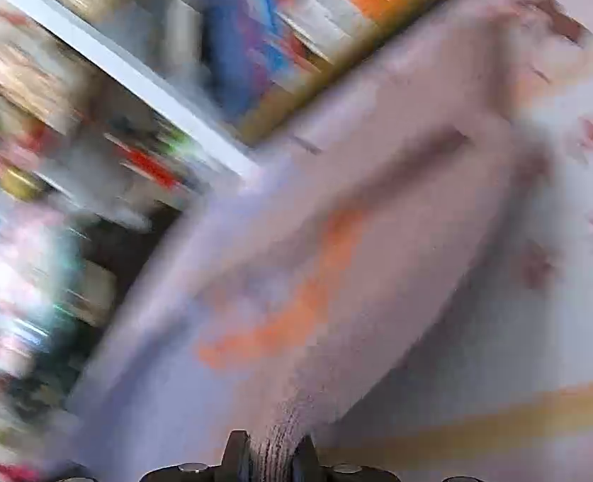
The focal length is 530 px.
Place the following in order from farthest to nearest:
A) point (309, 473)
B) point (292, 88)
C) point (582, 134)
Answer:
point (292, 88), point (582, 134), point (309, 473)

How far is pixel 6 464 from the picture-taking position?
2236mm

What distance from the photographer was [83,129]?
1129 millimetres

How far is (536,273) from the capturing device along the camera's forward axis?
0.193 metres

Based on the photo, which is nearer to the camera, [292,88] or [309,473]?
[309,473]

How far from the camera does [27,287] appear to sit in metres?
0.823

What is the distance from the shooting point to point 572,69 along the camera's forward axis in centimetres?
26.9

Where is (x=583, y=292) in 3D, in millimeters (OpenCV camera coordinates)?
(102, 15, 167)

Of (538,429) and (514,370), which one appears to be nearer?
(538,429)

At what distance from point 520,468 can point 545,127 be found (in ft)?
0.598

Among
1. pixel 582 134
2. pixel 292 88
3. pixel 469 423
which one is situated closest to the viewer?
pixel 469 423

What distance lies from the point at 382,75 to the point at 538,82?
296 mm

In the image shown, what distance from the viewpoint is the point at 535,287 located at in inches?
7.40

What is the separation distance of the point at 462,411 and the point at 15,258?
86.5 cm

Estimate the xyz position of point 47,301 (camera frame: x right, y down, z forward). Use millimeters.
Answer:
(-413, 92, 808)

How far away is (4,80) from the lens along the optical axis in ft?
2.583

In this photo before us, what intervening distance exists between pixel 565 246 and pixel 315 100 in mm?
579

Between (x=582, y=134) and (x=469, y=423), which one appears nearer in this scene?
(x=469, y=423)

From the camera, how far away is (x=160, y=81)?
0.739 meters

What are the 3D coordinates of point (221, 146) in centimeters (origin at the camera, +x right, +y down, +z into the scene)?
(-11.0, -14.3, 77.8)

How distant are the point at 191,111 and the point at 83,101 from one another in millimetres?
263

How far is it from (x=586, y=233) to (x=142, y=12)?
0.804 meters

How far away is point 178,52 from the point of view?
2.405 ft
